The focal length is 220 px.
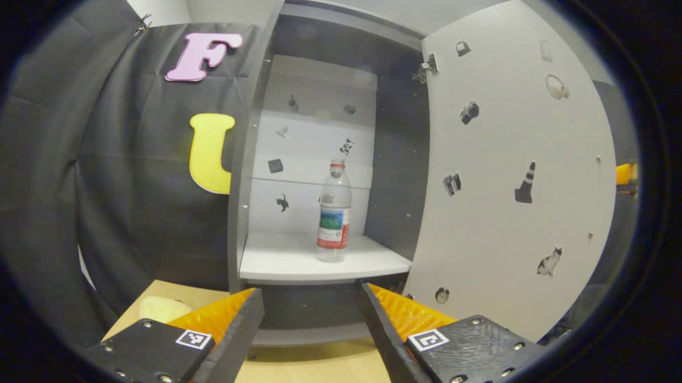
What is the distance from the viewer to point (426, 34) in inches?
15.47

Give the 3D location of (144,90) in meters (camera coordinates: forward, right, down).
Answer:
(0.509, -0.780, -0.467)

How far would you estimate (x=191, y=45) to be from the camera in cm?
59.7

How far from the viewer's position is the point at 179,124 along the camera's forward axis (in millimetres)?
601

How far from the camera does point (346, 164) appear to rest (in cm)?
68.0

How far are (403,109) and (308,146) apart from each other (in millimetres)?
305

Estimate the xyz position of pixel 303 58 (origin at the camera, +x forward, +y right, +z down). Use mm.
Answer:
(601, -111, -513)

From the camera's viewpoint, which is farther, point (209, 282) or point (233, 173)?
point (209, 282)

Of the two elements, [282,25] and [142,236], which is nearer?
[282,25]

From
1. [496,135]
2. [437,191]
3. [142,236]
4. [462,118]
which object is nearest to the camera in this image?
[496,135]

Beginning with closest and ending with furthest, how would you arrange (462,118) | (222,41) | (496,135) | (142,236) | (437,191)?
(496,135) < (462,118) < (437,191) < (142,236) < (222,41)

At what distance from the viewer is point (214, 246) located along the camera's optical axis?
25.98 inches

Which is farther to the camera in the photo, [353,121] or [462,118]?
[353,121]

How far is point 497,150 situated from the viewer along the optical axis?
278 millimetres

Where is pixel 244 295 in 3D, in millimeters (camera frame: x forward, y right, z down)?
(125, -64, 84)

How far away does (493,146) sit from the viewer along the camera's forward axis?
284 mm

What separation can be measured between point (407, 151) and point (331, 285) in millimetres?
526

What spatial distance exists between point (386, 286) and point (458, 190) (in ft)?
1.09

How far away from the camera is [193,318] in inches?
3.22

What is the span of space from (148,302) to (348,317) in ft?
1.84

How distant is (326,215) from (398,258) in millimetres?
221

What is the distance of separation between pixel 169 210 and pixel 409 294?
79.3cm

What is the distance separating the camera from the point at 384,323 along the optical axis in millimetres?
98
